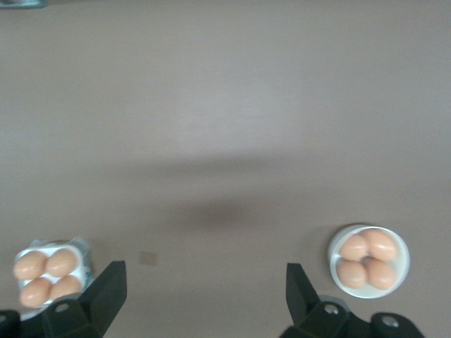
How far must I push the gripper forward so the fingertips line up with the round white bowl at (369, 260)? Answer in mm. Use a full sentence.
Along the gripper's pointing direction, the round white bowl at (369, 260) lies ahead of the fingertips by 268 millimeters.
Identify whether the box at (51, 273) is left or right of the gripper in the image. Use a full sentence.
The box at (51, 273) is positioned to the gripper's left.
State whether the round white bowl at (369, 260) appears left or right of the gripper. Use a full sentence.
With respect to the fingers, the round white bowl at (369, 260) is located on the right.
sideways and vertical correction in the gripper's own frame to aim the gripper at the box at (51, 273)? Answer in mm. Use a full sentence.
To center the box at (51, 273) on the tool axis, the gripper moves 263 millimeters to the left and 133 millimeters down.
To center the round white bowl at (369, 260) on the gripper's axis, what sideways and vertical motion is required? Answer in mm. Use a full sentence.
The sideways and vertical offset from the gripper's axis to the round white bowl at (369, 260) is 248 millimeters to the right and 122 millimeters down.
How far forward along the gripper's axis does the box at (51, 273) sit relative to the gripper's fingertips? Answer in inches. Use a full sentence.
Moving straight along its axis, the tool tip reaches the level of the box at (51, 273) after 10 inches.
